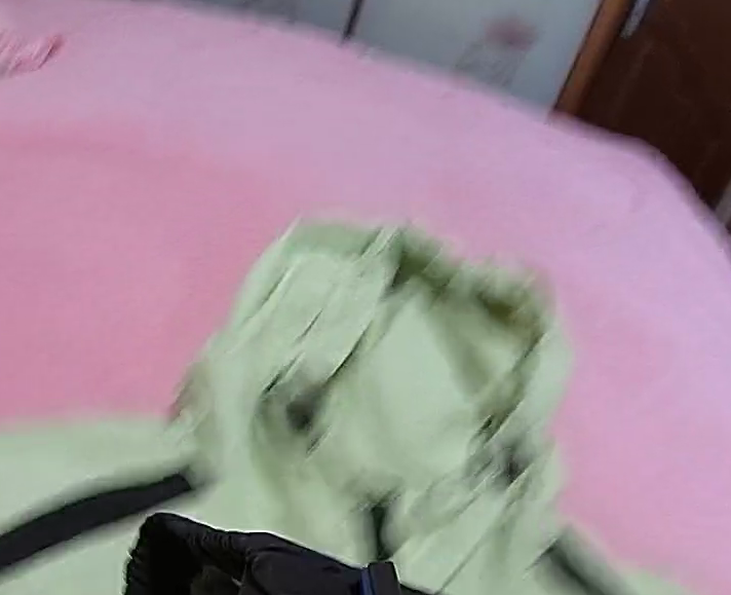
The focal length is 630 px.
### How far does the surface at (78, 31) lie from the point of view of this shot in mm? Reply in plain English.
957 millimetres from the camera.

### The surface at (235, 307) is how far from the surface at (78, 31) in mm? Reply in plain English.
869 millimetres or so.

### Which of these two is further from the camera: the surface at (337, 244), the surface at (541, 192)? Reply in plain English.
The surface at (541, 192) sits farther back.

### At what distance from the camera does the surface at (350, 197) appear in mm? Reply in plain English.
Its depth is about 643 millimetres.

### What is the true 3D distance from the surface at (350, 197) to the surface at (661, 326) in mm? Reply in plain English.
359 millimetres or so.

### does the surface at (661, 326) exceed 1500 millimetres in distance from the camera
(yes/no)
No.

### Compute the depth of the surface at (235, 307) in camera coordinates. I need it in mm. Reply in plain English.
Looks like 366 millimetres.

